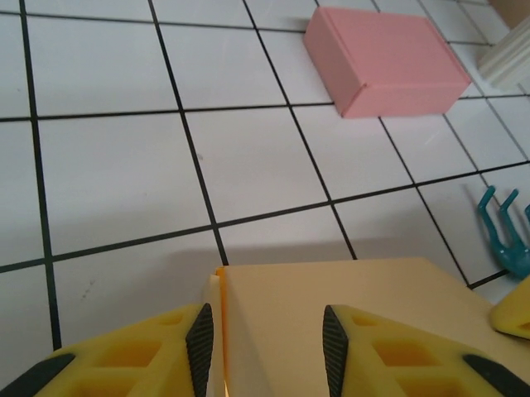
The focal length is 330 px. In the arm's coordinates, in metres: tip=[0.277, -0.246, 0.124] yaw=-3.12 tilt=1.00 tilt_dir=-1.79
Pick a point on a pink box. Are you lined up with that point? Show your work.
Pink box: pixel (383, 64)
Where the gripper would land if lowered straight down: (197, 348)
Gap right in the image ≈ 0.142 m
Gap up in the image ≈ 0.246 m
Image right, in the arm's axes = (cos(yaw), sin(yaw)) = (cos(-3.12), sin(-3.12)) = (-1.000, -0.022)
Image up, in the arm's axes = (-sin(yaw), cos(yaw)) = (0.022, -1.000)
Move = gap right * image right + gap up * image up = 0.142 * (-1.000, -0.022) + 0.246 * (0.022, -1.000) = (-0.137, -0.249) m
Target = tip + move = (0.277, -0.246) + (-0.137, -0.249) = (0.140, -0.495) m
Length of the move = sqrt((-0.137)^2 + (-0.249)^2) = 0.284 m
Lined up (within 0.02 m)? 0.284 >= 0.02, so no
